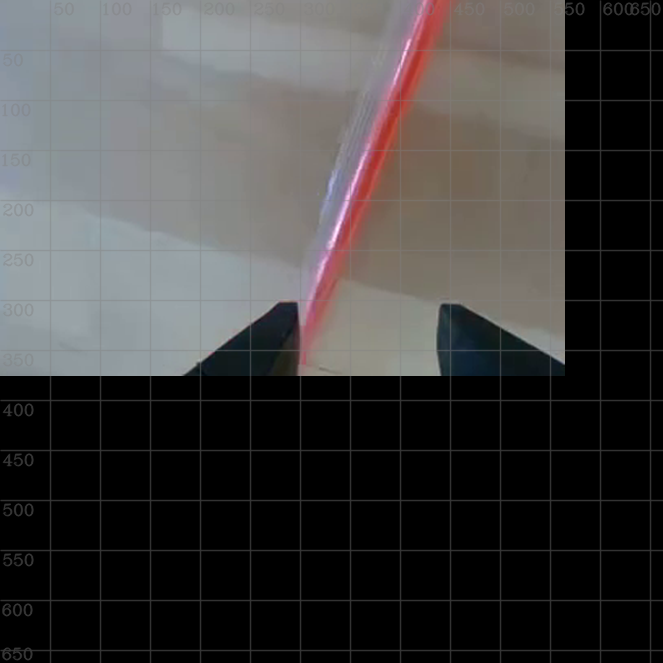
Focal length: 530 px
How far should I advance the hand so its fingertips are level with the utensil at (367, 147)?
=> 1.1 inches.
